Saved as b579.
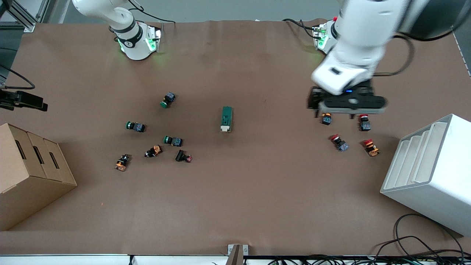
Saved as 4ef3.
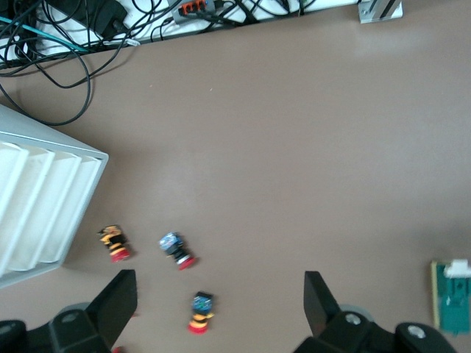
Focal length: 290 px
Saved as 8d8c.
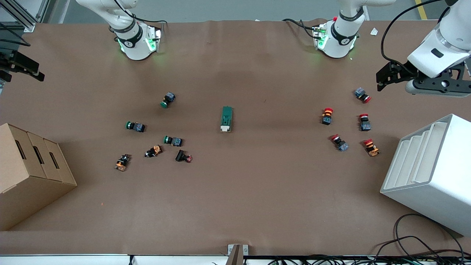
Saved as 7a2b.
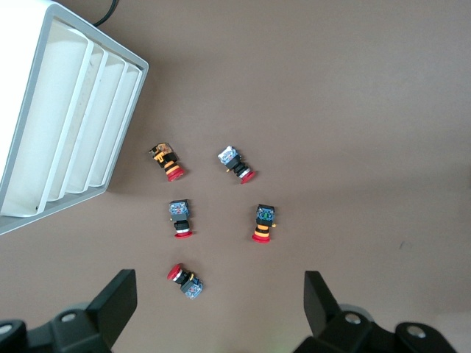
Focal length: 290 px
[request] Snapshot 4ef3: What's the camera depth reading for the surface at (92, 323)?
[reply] 10.9 centimetres
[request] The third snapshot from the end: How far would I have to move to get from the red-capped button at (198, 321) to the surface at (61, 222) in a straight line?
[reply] 35.5 centimetres
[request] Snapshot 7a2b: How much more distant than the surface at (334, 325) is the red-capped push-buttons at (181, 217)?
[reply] 49.4 centimetres
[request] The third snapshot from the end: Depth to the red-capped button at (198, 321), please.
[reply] 57.4 centimetres
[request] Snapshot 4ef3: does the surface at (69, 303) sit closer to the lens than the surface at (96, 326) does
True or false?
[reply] false
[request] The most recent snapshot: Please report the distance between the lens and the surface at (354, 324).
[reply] 10.1 centimetres
